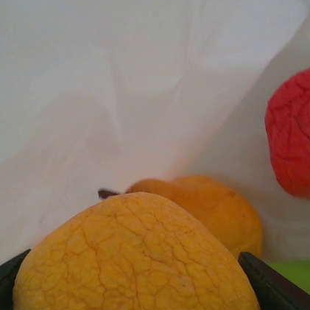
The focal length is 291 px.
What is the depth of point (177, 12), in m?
0.27
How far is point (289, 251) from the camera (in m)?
0.16
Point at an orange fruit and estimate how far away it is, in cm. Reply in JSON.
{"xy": [214, 210], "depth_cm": 15.5}
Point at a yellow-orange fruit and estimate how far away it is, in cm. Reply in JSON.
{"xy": [137, 277], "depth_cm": 7.1}
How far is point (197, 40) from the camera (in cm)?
24.8
